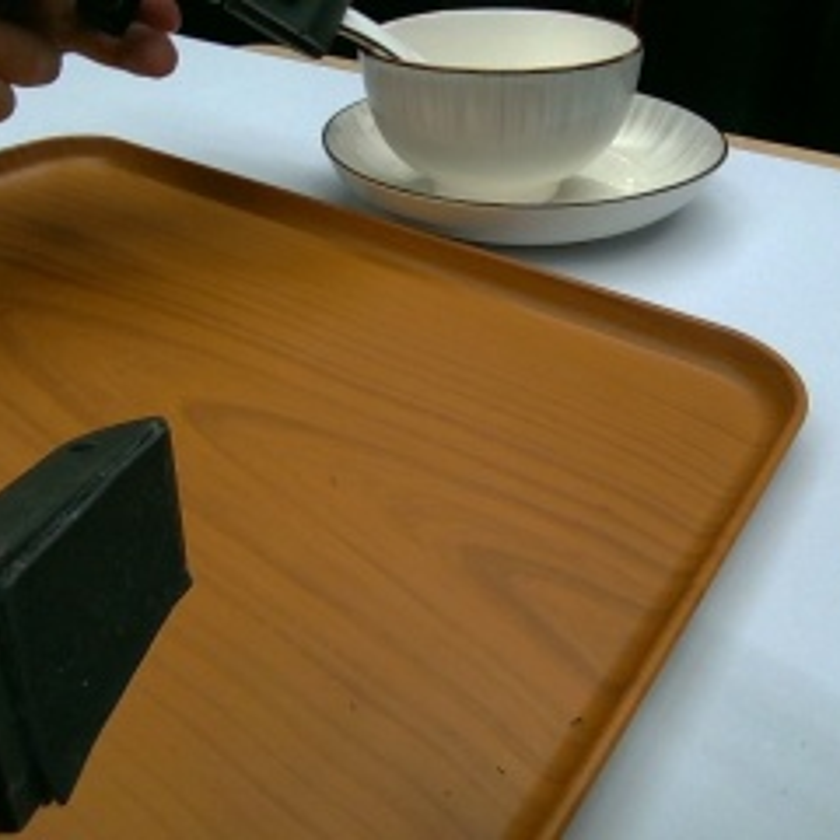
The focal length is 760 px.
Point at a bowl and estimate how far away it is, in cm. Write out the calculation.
Position in the image: (498, 113)
Opposite edges: (370, 97), (629, 110)
Size in pixels = sqrt((629 - 370)^2 + (110 - 97)^2) = 259 px
Actual size ≈ 10.1 cm
Distance from the camera = focal length * actual size / size in pixels = 760 * 10.1 / 259 = 29.6 cm
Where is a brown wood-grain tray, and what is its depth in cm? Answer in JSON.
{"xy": [484, 446], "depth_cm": 21.1}
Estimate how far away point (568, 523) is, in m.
0.19
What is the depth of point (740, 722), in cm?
15.1
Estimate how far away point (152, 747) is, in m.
0.14
